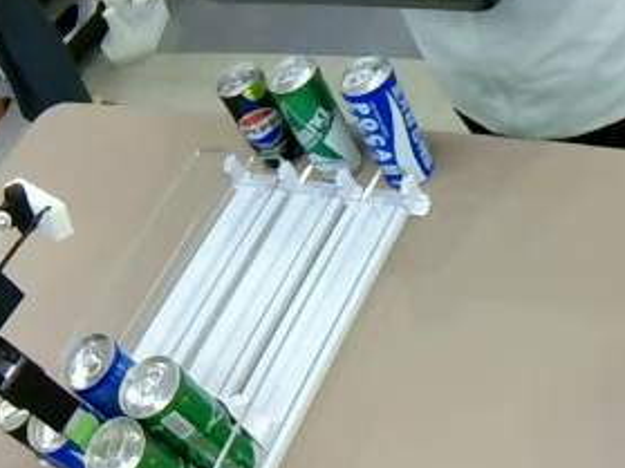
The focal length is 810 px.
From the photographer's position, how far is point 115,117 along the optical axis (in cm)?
111.7

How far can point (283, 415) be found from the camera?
681 mm

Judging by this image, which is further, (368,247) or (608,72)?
(608,72)

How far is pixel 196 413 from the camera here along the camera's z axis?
584mm

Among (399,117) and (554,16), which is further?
(554,16)

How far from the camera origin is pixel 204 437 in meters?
0.593

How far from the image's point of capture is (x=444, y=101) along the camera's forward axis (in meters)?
2.228

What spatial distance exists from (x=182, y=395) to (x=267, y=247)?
26.5cm

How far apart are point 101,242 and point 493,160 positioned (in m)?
0.468

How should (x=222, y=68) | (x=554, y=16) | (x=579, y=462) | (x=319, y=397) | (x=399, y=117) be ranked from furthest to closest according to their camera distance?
(x=222, y=68) → (x=554, y=16) → (x=399, y=117) → (x=319, y=397) → (x=579, y=462)

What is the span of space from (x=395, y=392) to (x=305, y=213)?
0.235 m

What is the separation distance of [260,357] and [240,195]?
0.706 ft

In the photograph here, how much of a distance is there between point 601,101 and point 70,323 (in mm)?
688

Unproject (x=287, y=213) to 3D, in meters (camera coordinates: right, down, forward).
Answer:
(-0.026, -0.021, 0.830)

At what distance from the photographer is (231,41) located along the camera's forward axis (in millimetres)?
2904

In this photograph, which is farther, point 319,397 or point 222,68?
point 222,68

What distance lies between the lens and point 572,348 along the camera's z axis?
1.998 ft

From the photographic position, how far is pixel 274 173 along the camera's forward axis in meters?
0.882

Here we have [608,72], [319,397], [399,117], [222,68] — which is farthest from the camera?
[222,68]

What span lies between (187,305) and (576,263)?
0.383m

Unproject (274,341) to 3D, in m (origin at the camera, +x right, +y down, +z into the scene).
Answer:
(-0.036, 0.097, 0.736)

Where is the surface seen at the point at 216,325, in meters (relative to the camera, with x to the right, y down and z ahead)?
(-0.094, 0.087, 0.776)

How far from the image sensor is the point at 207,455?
1.975ft
